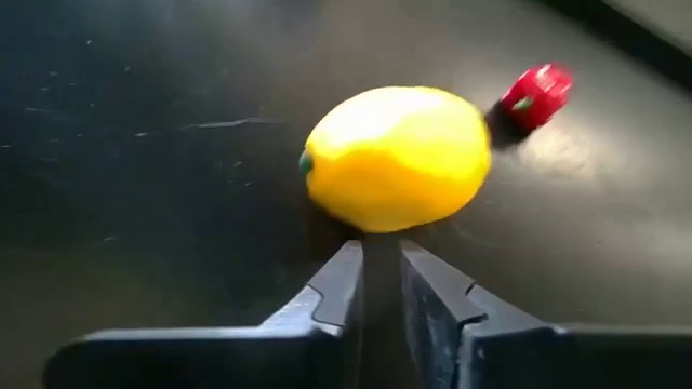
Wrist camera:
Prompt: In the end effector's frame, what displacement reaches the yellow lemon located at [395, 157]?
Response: Right: 2 mm / up: 29 mm / forward: 8 mm

